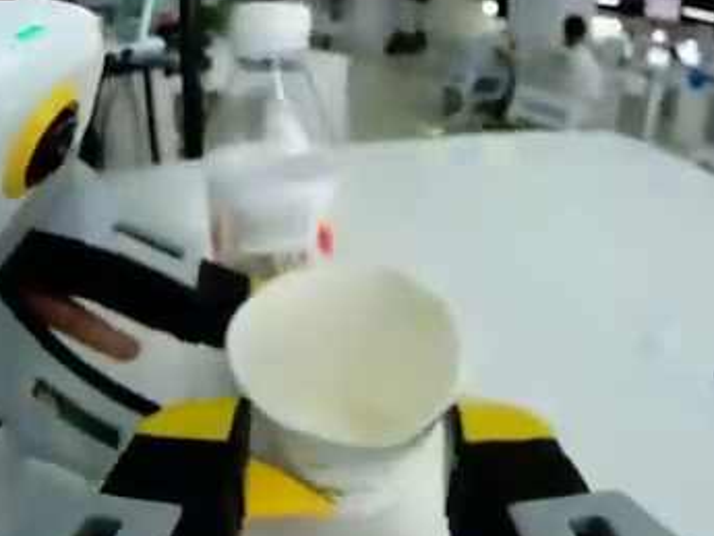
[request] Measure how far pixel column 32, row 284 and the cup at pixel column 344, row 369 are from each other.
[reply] Close to 10.3 cm.
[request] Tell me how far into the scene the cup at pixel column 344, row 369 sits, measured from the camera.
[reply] That's 12.7 cm.
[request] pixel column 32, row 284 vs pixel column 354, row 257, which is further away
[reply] I'd go with pixel column 354, row 257.
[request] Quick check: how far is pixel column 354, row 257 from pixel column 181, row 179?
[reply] My estimate is 24.2 cm.
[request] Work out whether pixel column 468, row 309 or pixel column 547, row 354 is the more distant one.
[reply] Pixel column 468, row 309 sits farther back.
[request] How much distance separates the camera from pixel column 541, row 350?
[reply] Close to 24.7 cm.
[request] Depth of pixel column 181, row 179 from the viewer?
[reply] The camera is 44.8 cm from pixel column 181, row 179.
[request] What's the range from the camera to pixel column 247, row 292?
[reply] Pixel column 247, row 292 sits about 16.1 cm away.
